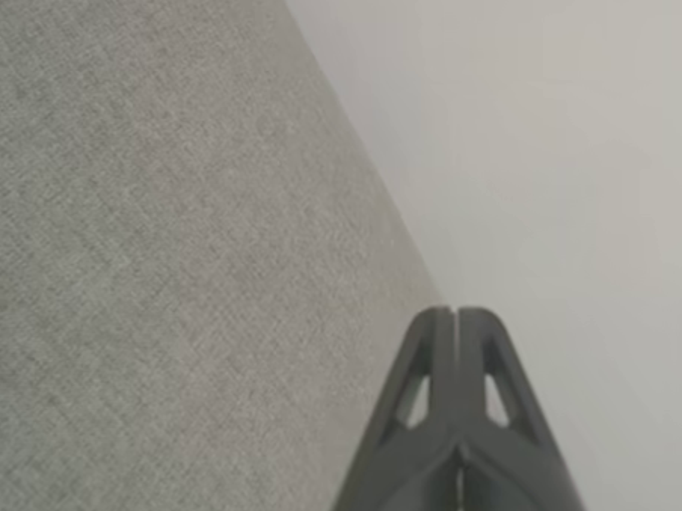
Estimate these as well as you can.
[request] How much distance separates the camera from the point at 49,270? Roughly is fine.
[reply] 19 centimeters.
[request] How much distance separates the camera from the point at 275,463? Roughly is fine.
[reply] 24 centimeters.
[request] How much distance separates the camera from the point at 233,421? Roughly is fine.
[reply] 23 centimeters.
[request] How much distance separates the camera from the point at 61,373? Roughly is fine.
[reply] 19 centimeters.
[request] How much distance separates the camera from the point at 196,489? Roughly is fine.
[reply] 21 centimeters.
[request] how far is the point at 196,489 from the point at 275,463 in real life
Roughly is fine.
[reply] 4 centimeters.
